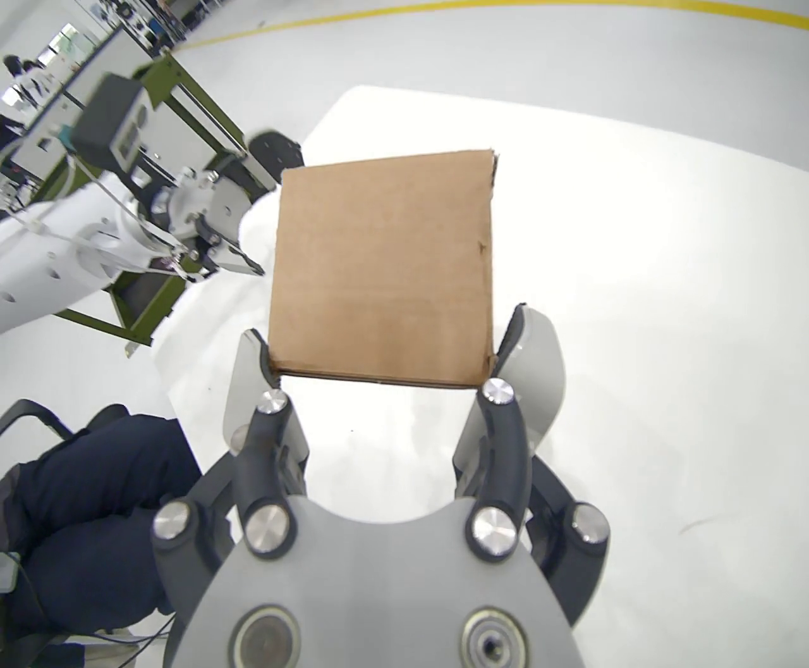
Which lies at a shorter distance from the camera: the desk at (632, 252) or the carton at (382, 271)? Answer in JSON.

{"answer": "carton"}

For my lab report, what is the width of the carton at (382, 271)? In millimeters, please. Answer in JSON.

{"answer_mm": 78}

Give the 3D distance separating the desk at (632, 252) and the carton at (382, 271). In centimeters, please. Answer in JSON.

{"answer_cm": 25.8}

